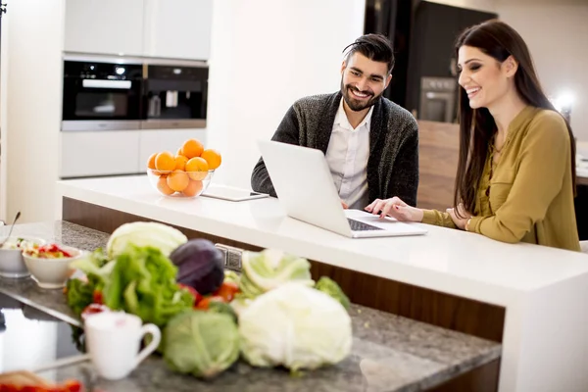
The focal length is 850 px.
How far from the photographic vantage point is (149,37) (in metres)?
5.38

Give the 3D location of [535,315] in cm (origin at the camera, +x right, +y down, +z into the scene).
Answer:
(53, 26, 187)

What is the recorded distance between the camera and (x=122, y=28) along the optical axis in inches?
205

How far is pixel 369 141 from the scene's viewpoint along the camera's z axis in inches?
131

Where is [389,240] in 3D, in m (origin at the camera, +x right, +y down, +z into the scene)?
(0.26, 0.12, 2.27)

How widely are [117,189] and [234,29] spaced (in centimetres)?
353

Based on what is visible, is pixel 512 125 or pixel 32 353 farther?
pixel 512 125

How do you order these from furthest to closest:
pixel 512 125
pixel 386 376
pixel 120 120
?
1. pixel 120 120
2. pixel 512 125
3. pixel 386 376

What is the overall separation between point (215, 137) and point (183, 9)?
104 cm

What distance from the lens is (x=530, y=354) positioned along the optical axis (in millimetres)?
1901

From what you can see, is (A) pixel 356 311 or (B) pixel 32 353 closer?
(B) pixel 32 353

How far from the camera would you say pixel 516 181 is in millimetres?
2330

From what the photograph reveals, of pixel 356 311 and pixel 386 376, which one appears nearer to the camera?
pixel 386 376

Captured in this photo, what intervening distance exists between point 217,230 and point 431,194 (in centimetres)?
376

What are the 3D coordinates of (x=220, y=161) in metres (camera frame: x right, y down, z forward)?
(-0.25, -0.12, 2.81)

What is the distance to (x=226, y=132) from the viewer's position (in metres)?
6.38

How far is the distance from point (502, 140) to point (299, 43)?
3556 mm

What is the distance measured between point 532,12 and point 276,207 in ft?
15.1

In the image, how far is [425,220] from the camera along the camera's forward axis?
8.93 feet

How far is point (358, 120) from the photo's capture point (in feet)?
11.0

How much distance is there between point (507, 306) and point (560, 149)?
26.2 inches

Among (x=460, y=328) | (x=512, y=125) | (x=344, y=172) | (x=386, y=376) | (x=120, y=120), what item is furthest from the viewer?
(x=120, y=120)

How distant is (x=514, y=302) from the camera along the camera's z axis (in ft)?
6.01
